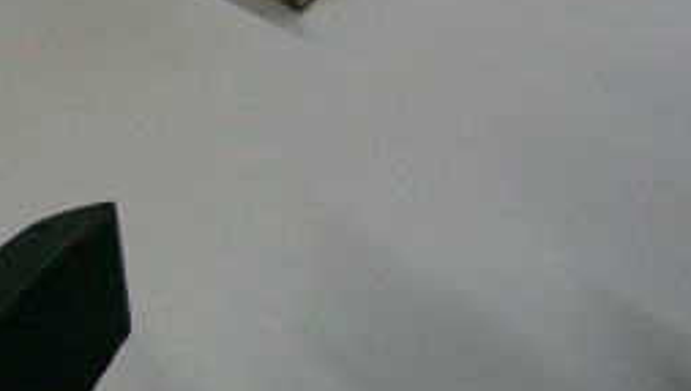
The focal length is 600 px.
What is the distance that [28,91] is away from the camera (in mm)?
206

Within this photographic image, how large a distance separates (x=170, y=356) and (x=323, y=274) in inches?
1.54

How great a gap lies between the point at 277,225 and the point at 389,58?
6.0 centimetres

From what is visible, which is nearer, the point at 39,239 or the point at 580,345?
the point at 39,239

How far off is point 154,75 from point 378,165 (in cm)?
8.9

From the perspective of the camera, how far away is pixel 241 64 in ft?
0.611

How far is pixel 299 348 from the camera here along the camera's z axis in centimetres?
13.0

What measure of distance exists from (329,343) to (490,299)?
0.036 meters

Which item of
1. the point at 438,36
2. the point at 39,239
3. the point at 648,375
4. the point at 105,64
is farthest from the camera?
the point at 105,64

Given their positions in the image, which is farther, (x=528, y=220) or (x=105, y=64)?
(x=105, y=64)

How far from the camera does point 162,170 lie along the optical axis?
0.169m

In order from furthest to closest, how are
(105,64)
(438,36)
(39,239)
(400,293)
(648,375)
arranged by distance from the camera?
(105,64) → (438,36) → (400,293) → (648,375) → (39,239)

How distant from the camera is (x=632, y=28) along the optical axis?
0.155 m

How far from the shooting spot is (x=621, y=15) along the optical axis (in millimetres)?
159

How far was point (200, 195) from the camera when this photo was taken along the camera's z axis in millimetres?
161

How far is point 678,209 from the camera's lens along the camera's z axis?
4.93 inches

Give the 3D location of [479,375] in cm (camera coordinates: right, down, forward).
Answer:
(2.6, 3.5, 11.7)

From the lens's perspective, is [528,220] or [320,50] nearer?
[528,220]

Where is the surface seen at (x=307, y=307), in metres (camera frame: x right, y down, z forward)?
(-0.009, 0.025, 0.134)

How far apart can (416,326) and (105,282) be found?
66 millimetres

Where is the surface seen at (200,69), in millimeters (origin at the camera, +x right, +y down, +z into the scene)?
(-46, -40, 190)

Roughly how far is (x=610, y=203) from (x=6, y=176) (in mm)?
172

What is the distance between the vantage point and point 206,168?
166mm
